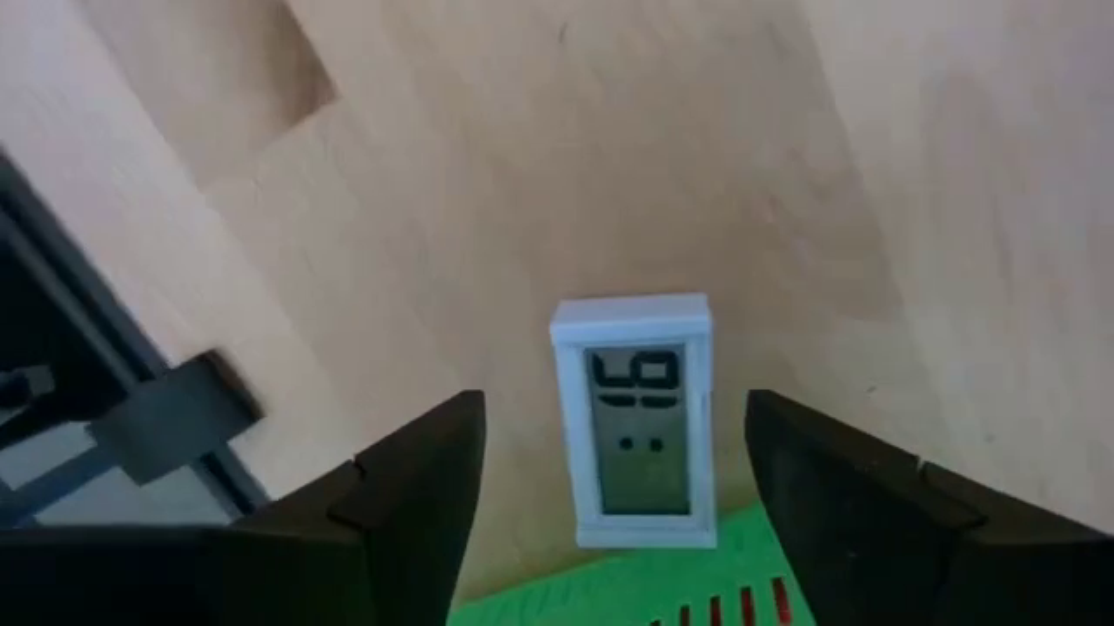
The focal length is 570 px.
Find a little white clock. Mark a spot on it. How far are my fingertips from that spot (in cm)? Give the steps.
Where the fingertips would meet: at (615, 409), depth ≈ 10.9 cm
Little white clock: at (632, 341), depth ≈ 12.7 cm
Ahead = object depth - fingertip depth = 12.7 - 10.9 = 1.8 cm
Right of the fingertips ≈ 0.6 cm
Down from the fingertips ≈ -1.2 cm
Distance = sqrt(ahead^2 + right^2 + down^2) = sqrt(1.8^2 + 0.6^2 + (-1.2)^2) = 2.2 cm
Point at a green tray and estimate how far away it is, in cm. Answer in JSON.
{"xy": [632, 590], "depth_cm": 13.9}
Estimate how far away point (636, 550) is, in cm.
15.1
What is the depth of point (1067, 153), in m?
0.11
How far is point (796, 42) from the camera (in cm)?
11.2
